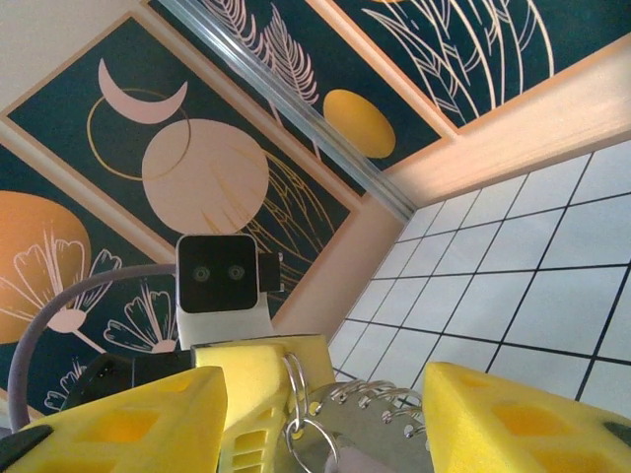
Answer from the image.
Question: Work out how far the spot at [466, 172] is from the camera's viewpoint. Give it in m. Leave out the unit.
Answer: 0.728

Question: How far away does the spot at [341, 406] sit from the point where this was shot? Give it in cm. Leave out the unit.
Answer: 12.6

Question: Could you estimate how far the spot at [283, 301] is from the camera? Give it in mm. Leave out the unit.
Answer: 814

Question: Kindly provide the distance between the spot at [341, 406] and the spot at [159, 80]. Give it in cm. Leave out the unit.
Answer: 82.6

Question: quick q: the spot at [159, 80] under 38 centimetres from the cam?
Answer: No.

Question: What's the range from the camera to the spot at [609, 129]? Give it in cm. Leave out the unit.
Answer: 50.2

